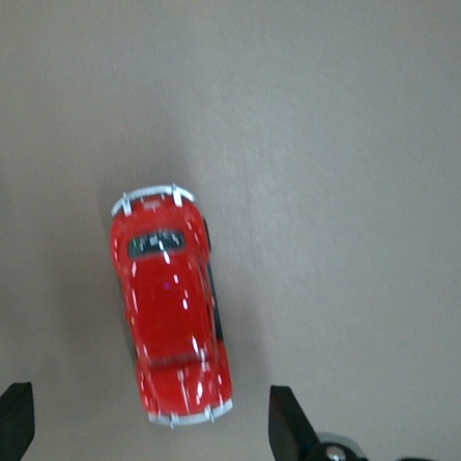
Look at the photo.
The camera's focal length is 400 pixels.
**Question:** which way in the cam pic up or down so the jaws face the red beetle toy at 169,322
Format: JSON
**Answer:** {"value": "up"}

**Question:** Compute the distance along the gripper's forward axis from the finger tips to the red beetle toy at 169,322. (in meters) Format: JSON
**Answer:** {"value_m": 0.014}

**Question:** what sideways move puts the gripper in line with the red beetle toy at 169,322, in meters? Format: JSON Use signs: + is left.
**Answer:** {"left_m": -0.006}

